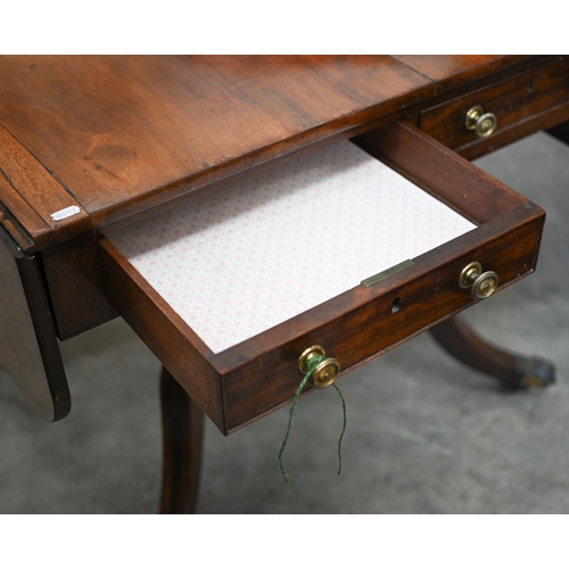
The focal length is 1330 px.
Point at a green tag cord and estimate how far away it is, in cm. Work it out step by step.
Position in the image: (291, 415)
Endpoints: (287, 485), (323, 356)
Apparent size = √((323 − 287)² + (485 − 356)²) = 134 px
Actual size ≈ 12.8 cm
Depth = focal length × actual size / apparent size = 1330 × 12.8 / 134 = 127.0 cm
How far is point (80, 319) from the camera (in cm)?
140.4
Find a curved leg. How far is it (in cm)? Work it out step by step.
Position in the image: (180, 447)
Endpoints: (164, 368), (181, 512)
Apparent size = √((181 − 164)² + (512 − 368)²) = 145 px
Actual size ≈ 19.4 cm
Depth = focal length × actual size / apparent size = 1330 × 19.4 / 145 = 177.9 cm
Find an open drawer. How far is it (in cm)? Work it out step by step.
Position in the image: (315, 266)
Endpoints: (128, 321), (534, 205)
Apparent size = √((534 − 128)² + (321 − 205)²) = 422 px
Actual size ≈ 44.4 cm
Depth = focal length × actual size / apparent size = 1330 × 44.4 / 422 = 139.9 cm
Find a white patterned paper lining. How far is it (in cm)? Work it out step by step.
Position in the image: (283, 240)
Endpoints: (147, 278), (440, 203)
Apparent size = √((440 − 147)² + (278 − 203)²) = 302 px
Actual size ≈ 33.0 cm
Depth = focal length × actual size / apparent size = 1330 × 33.0 / 302 = 145.3 cm
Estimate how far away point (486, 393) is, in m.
2.232
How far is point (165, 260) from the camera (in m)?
1.418
